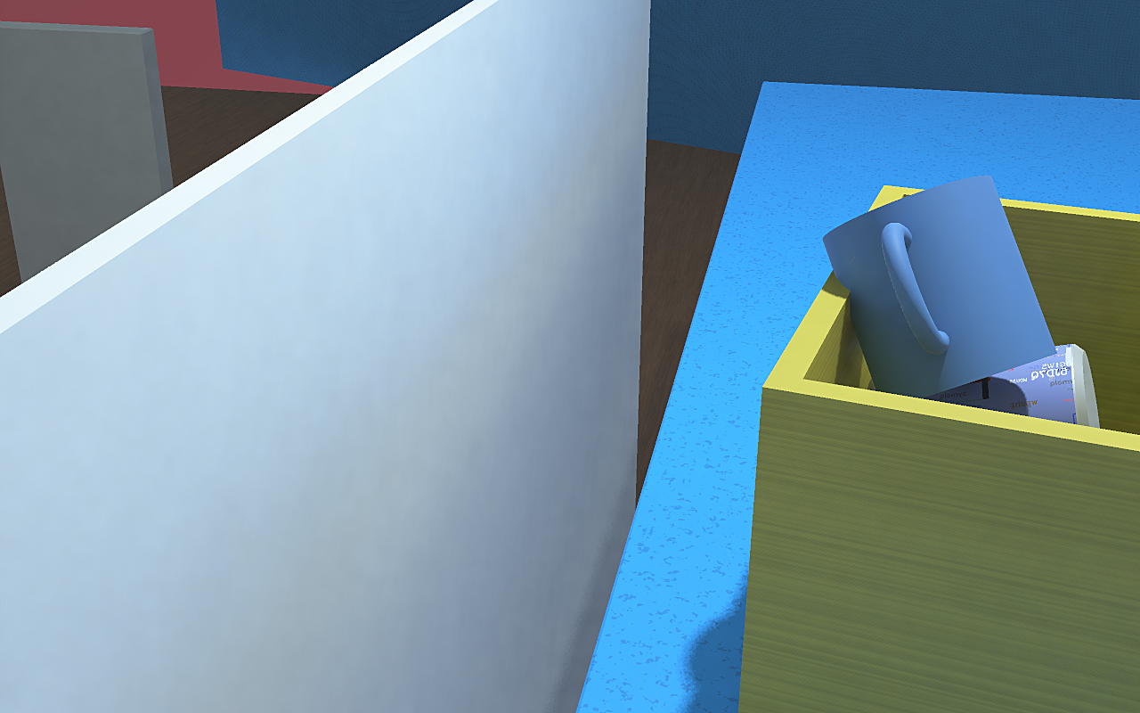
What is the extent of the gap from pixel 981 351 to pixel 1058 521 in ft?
0.35

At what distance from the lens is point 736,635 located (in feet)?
2.44

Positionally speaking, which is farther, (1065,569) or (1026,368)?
(1026,368)

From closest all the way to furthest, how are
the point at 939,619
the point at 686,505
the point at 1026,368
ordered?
1. the point at 939,619
2. the point at 1026,368
3. the point at 686,505

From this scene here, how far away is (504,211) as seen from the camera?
119.6cm

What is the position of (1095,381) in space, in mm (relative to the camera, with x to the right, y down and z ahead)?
(311, 15, 772)

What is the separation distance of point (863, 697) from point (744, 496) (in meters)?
0.31

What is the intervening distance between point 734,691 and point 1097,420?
24.3 cm

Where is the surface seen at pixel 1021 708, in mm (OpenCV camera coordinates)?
(190, 148, 547)

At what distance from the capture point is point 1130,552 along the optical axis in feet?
1.65

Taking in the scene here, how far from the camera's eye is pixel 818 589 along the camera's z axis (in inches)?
22.10

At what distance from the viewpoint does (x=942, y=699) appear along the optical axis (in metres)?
0.56

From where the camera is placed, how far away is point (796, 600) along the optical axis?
568 mm

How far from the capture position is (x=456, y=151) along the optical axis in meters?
1.02

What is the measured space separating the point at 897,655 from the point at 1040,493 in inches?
3.99

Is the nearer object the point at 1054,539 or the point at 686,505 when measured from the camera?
the point at 1054,539

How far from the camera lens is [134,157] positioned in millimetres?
3017

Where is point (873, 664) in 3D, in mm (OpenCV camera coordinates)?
(132, 134, 566)

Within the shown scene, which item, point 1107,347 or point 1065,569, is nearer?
point 1065,569

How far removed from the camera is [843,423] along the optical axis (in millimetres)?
526

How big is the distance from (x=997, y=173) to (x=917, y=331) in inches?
42.80

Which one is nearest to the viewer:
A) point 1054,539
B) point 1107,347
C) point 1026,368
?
point 1054,539

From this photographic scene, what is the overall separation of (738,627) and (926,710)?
0.632 feet
